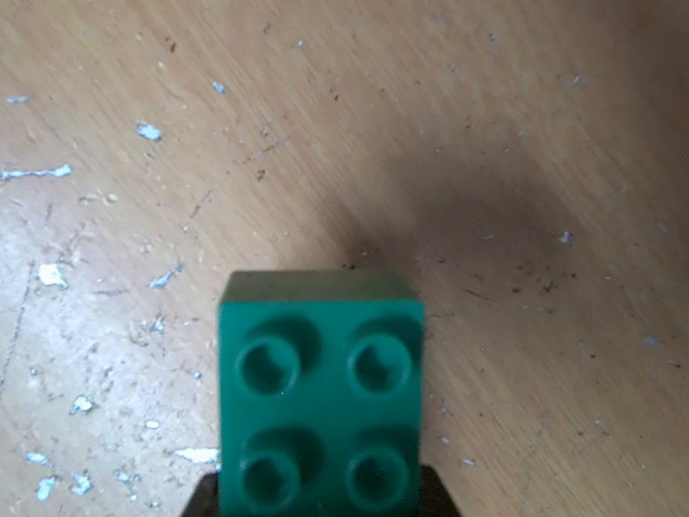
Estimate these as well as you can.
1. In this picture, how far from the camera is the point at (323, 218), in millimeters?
157 millimeters
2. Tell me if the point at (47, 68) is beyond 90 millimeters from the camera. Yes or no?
yes
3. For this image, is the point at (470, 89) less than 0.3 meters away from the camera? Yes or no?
yes
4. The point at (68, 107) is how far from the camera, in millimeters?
140 millimeters
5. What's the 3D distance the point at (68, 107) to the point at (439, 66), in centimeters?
11.4 centimeters
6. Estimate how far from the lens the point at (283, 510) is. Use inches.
3.2 inches
